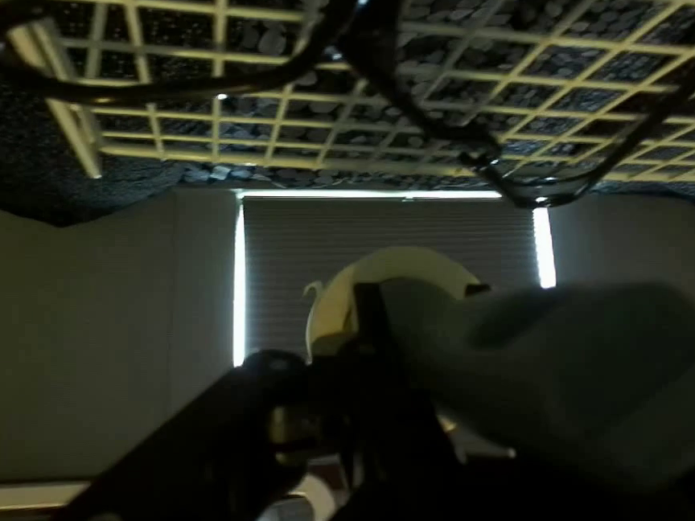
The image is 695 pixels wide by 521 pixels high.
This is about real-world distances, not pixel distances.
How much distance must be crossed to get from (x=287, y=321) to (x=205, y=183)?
385mm

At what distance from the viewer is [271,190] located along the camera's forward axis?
1448mm

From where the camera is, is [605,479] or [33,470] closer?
[605,479]

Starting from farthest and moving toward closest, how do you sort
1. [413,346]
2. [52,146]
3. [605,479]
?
1. [52,146]
2. [413,346]
3. [605,479]

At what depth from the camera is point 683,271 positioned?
1632 mm

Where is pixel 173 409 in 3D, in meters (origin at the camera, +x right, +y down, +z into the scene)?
(-0.388, 0.332, 1.294)

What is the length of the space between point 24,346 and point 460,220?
42.36 inches

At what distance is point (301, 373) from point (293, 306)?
4.230 feet

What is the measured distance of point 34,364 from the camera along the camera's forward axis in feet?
4.121

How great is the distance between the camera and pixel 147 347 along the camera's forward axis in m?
1.311

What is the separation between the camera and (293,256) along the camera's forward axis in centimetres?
142.9

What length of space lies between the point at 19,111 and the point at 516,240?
3.983 ft

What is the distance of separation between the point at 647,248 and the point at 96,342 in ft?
4.654

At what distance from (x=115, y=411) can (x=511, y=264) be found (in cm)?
101.0

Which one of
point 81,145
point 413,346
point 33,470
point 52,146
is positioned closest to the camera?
point 413,346

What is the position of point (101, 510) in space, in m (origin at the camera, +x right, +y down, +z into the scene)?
(-0.034, 0.035, 0.080)

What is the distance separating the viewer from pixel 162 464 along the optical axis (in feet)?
0.294

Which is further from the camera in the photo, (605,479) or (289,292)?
(289,292)

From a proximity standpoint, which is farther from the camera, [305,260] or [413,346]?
[305,260]

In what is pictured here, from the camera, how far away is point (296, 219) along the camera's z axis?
1.453 m

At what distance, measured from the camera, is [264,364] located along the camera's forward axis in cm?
11.7

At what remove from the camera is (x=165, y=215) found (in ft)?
4.583

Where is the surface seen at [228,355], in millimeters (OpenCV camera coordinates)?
(-274, 220, 1346)
